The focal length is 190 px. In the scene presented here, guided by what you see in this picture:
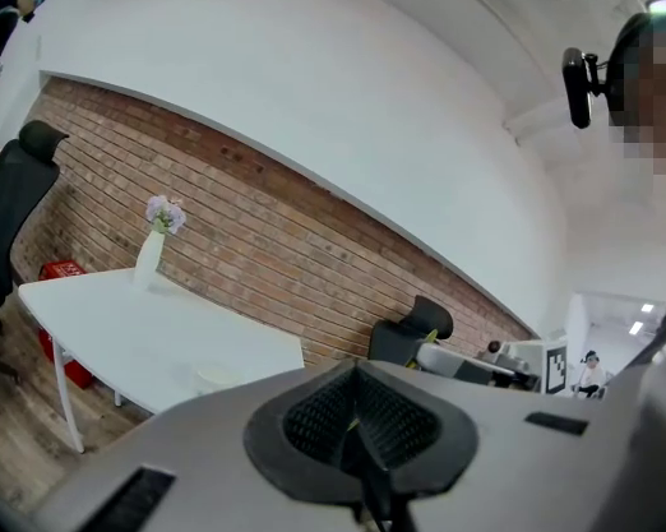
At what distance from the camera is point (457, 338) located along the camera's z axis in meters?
1.180

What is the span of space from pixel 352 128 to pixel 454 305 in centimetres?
123.0

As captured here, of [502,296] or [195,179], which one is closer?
[195,179]

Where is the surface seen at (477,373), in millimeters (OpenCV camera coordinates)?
(132, 101, 136)

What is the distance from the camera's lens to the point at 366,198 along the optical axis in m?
0.798

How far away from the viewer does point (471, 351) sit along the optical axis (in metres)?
1.243

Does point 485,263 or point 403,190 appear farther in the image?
point 485,263

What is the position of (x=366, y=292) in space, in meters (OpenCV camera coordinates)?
(0.174, 0.140, 0.978)

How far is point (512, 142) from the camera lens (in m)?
1.056

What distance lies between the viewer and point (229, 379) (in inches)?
16.78

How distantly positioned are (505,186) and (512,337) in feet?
4.879

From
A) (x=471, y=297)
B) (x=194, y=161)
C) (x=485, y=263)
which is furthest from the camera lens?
(x=471, y=297)

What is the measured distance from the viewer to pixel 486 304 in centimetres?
123.4

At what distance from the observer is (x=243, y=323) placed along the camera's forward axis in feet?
2.550

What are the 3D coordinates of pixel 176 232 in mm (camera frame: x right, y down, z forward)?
(-705, -146, 748)

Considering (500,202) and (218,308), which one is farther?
(500,202)

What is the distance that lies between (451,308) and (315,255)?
960 millimetres

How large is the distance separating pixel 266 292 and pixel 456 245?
1.020 metres

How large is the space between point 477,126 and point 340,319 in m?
1.573

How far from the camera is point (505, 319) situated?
1334 millimetres

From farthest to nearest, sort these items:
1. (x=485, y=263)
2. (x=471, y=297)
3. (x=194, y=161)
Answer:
(x=471, y=297) > (x=485, y=263) > (x=194, y=161)

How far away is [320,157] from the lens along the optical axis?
736 mm

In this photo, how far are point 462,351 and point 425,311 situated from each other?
77.1 cm
